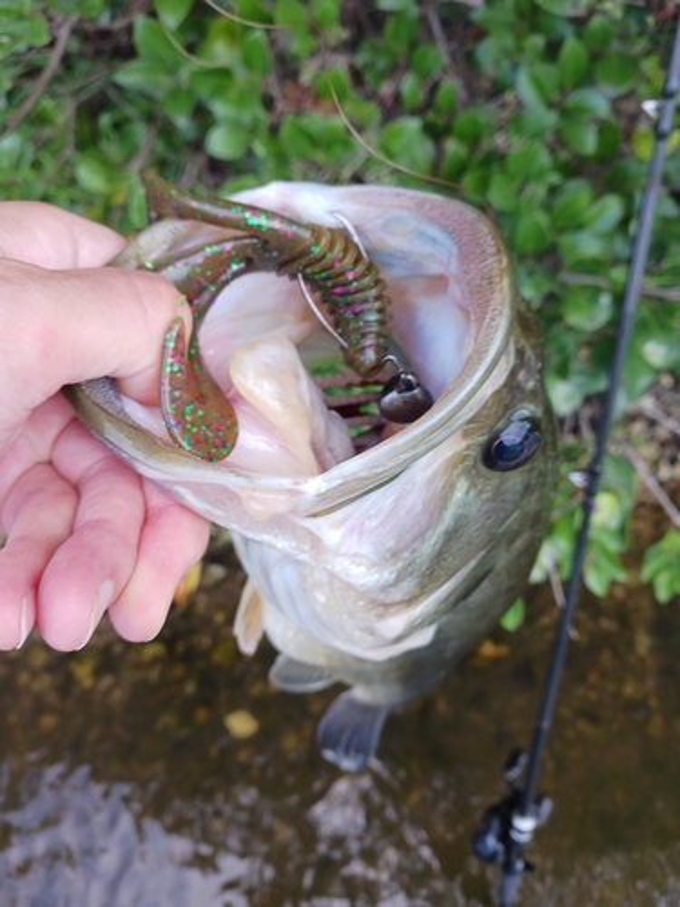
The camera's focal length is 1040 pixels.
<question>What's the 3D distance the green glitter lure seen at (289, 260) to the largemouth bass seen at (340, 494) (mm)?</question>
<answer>Around 66 mm.</answer>
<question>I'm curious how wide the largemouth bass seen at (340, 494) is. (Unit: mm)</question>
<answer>Something like 115 mm.</answer>
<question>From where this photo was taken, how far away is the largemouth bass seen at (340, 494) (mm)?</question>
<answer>The camera is 261 mm from the largemouth bass seen at (340, 494).</answer>
